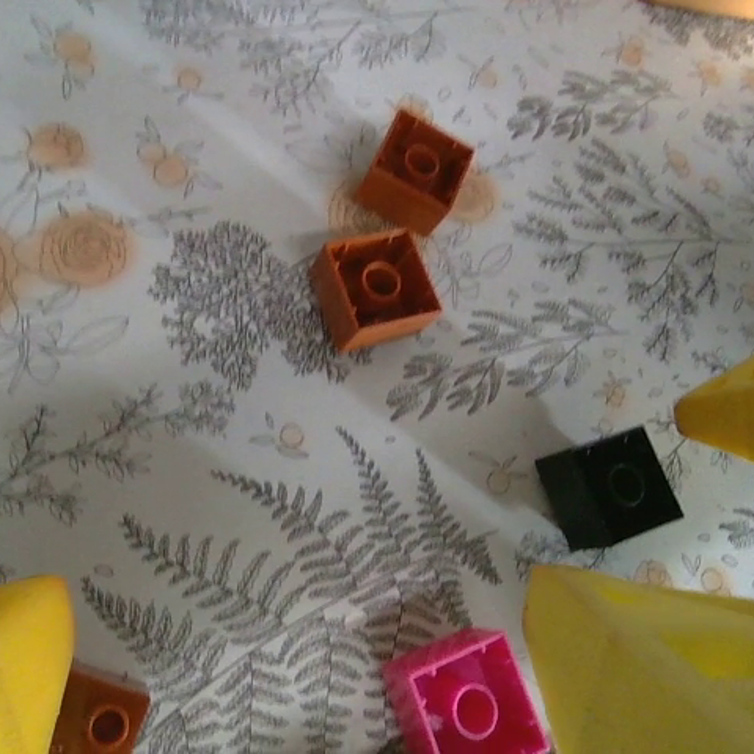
### Should a hand pushing the pink lego located at (x=470, y=715) toward the gripper rest on its left side, camera's view?
No.

### Suppose the pink lego located at (x=470, y=715) slid a tiny bit left within the picture. Would its on-screen distance from the orange lego located at (x=101, y=728) grow?
No.

### Counting pixel columns from the left edge, does the orange lego located at (x=101, y=728) come before the middle column?
Yes.

